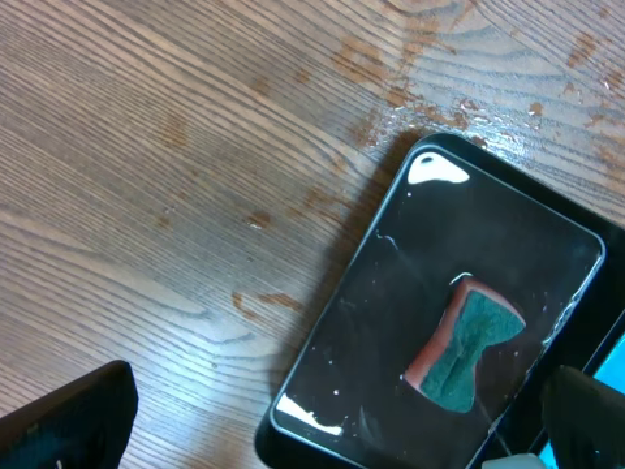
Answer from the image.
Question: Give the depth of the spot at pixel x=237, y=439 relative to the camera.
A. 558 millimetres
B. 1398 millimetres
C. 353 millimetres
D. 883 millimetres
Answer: C. 353 millimetres

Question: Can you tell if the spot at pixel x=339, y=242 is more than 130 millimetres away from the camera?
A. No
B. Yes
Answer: B. Yes

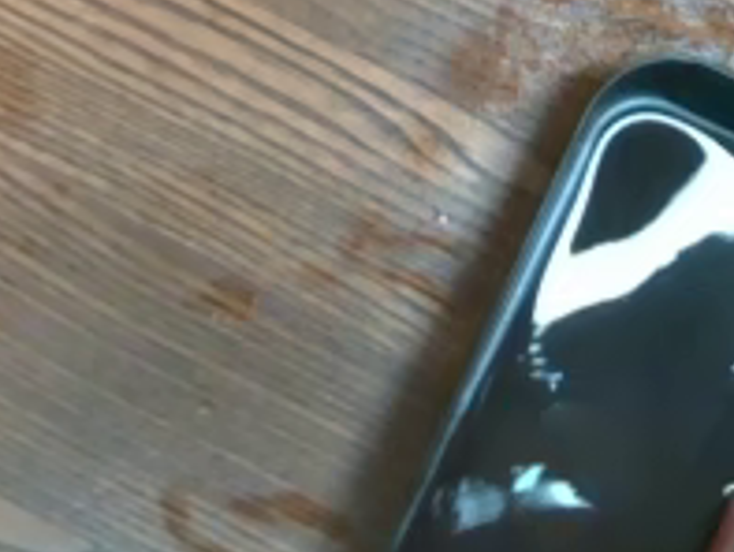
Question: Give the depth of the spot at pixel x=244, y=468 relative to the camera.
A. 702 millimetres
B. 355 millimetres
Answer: B. 355 millimetres

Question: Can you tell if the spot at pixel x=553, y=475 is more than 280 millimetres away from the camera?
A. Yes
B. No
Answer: A. Yes

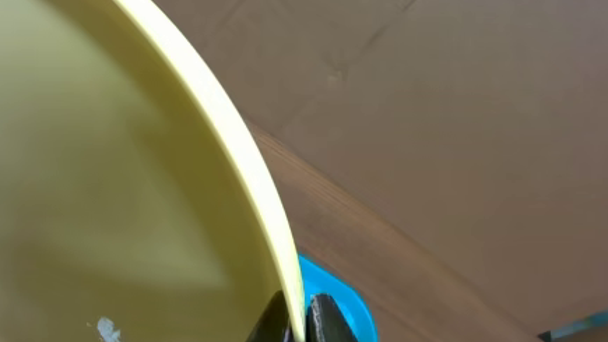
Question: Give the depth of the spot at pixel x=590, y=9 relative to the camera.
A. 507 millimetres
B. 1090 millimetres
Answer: A. 507 millimetres

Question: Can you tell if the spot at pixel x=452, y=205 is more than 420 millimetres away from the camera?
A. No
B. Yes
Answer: B. Yes

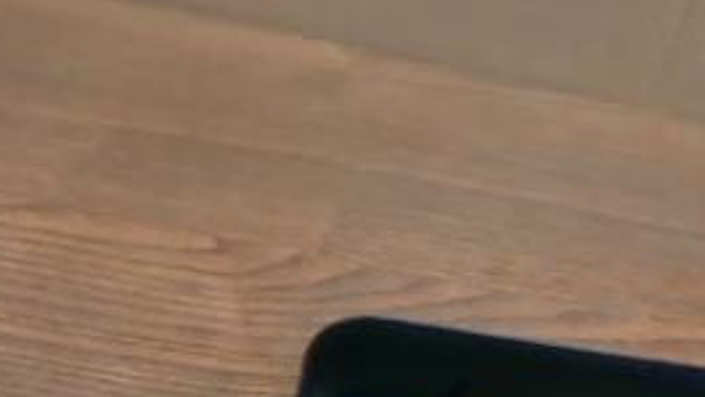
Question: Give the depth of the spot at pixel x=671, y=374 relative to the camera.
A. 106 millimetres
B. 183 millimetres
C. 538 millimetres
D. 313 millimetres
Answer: D. 313 millimetres

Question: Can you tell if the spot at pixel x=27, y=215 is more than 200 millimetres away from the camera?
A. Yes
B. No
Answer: A. Yes

